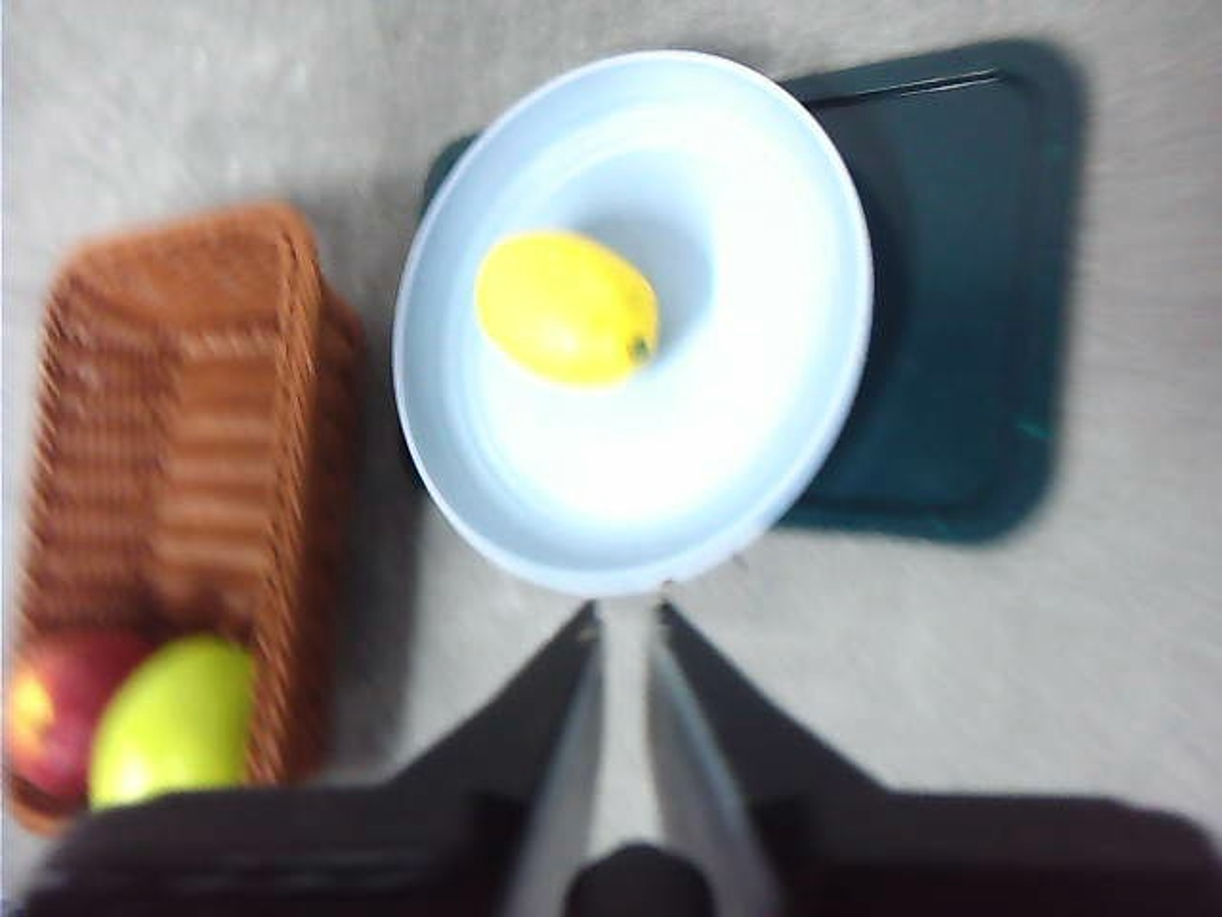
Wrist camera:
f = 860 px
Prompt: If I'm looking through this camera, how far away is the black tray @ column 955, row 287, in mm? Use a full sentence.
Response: The black tray @ column 955, row 287 sits 278 mm from the camera.

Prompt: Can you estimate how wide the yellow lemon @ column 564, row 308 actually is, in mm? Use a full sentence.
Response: The yellow lemon @ column 564, row 308 measures 66 mm across.

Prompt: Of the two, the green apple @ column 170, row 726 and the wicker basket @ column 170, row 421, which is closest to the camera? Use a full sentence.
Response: From the camera's viewpoint, the closer of the green apple @ column 170, row 726 and the wicker basket @ column 170, row 421 is the green apple.

